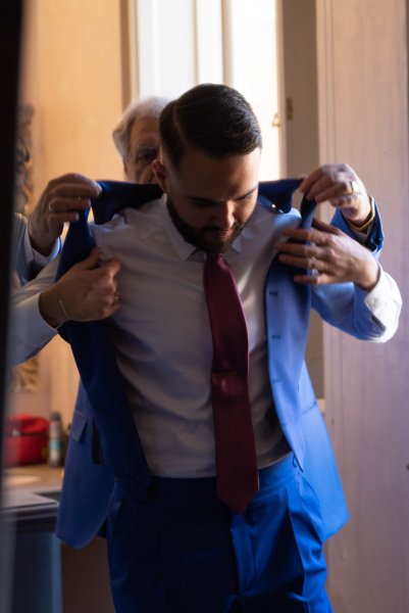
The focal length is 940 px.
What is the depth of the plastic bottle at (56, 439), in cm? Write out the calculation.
Opposite edges: (55, 411), (55, 467)
Actual size ≈ 28.5 cm
Size in pixels = 467 − 411 = 56 px
Depth = focal length × actual size / size in pixels = 940 × 28.5 / 56 = 478.4 cm
